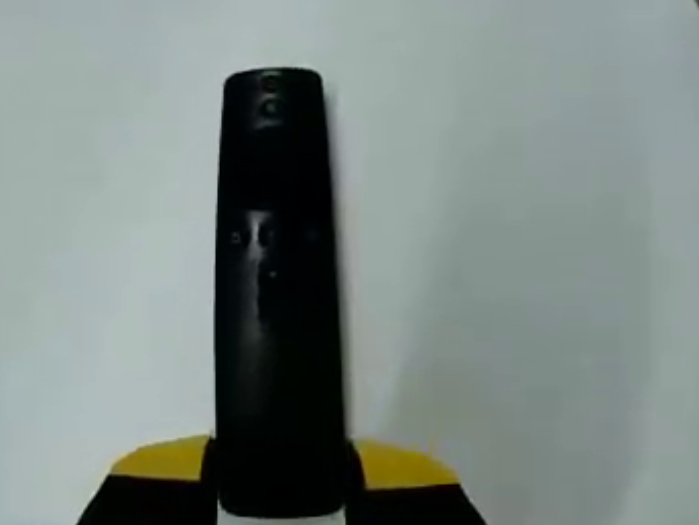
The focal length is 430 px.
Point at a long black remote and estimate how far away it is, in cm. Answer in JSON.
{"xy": [281, 426], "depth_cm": 10.9}
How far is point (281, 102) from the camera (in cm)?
14.0
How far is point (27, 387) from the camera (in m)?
0.134
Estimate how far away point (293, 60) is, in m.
0.178
